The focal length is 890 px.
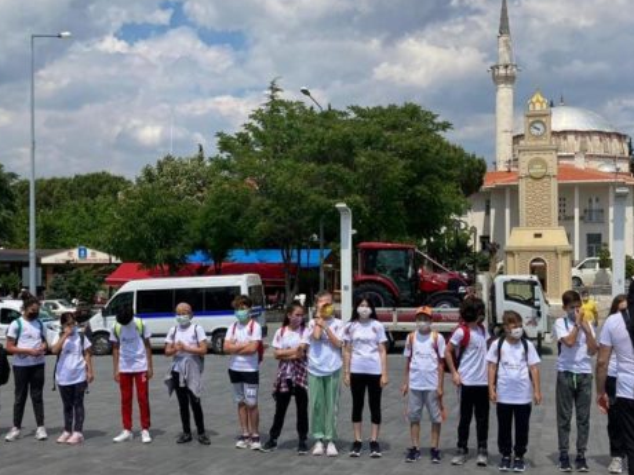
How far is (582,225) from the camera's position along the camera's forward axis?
7660cm

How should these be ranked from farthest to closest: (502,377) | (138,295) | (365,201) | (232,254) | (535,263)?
(535,263)
(232,254)
(365,201)
(138,295)
(502,377)

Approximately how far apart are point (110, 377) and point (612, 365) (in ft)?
41.7

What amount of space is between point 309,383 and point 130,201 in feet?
114

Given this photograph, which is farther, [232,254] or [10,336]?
[232,254]

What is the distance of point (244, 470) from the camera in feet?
28.4

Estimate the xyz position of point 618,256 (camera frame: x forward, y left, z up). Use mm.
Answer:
(19167, -6480, -416)

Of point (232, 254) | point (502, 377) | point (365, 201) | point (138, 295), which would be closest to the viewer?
point (502, 377)

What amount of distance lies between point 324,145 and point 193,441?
2665 cm

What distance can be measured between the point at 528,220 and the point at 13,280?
32.6 meters

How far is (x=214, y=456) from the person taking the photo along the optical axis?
938 centimetres

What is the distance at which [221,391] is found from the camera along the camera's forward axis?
15740 mm

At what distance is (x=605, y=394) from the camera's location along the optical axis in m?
7.58

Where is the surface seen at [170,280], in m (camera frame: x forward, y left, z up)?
(25.52, 4.24, -1.23)

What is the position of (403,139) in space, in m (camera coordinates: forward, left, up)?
(37.68, -3.65, 4.15)

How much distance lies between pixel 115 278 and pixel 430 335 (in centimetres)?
4031

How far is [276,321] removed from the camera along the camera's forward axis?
38029 millimetres

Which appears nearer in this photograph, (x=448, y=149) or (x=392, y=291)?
(x=392, y=291)

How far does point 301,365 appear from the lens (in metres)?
9.61

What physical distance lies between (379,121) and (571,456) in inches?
1210

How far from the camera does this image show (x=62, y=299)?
43.5 m

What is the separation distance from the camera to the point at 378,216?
3630cm

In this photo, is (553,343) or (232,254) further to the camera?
(232,254)
